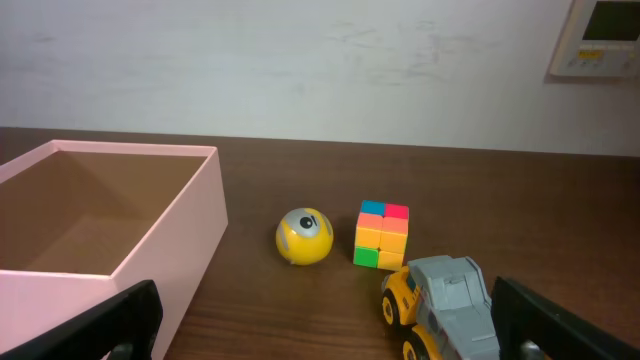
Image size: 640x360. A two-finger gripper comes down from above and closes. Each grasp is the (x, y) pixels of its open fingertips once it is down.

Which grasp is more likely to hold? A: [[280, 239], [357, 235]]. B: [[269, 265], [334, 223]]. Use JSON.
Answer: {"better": "B", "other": "blocked"}

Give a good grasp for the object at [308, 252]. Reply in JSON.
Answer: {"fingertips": [[262, 243], [347, 240]]}

